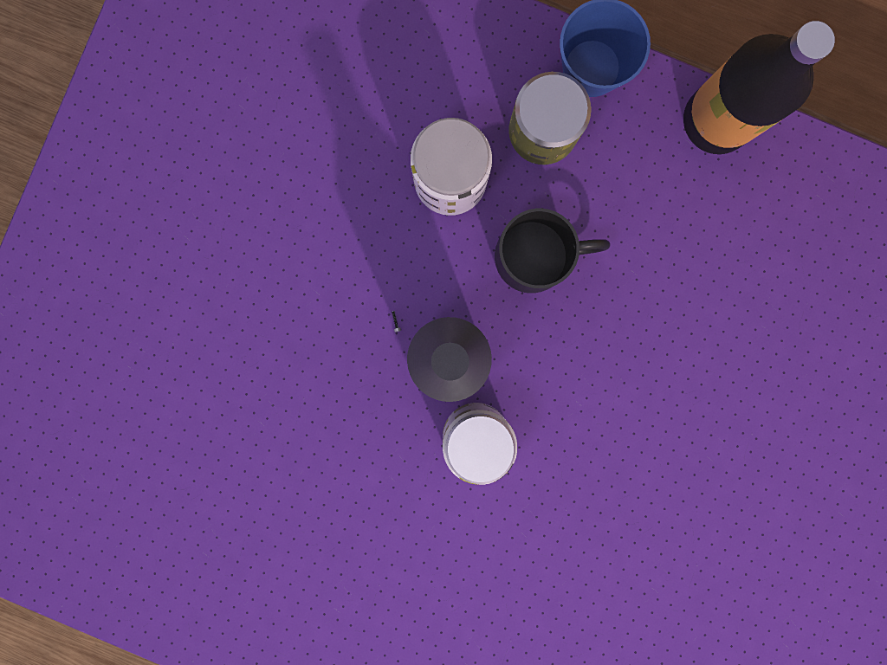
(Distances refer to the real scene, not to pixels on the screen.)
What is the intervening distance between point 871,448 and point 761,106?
41.8 centimetres

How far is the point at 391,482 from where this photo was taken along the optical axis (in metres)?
1.149

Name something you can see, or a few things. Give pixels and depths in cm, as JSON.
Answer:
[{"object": "bottle", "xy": [755, 88], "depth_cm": 94.2}, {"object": "cup", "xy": [604, 45], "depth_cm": 115.0}]

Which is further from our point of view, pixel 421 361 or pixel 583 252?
pixel 583 252

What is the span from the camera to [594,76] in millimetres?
1149

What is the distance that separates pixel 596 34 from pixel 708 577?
1.928ft

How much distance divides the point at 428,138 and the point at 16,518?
600 mm

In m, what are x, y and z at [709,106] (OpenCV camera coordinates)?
(0.258, -0.219, 1.043)

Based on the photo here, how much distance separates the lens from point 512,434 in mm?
1017

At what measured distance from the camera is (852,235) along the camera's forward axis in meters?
1.152

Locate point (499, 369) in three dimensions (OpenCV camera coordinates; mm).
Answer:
(60, 39, 1150)

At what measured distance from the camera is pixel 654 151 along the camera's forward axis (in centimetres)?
115.3

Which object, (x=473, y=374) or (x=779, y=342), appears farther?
(x=779, y=342)

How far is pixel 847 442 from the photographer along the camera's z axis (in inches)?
45.25

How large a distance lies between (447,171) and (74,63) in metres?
1.171

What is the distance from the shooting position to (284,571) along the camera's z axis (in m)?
1.148

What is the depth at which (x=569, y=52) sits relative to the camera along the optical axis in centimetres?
114.5

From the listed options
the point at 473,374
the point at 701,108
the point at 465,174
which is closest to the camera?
the point at 473,374
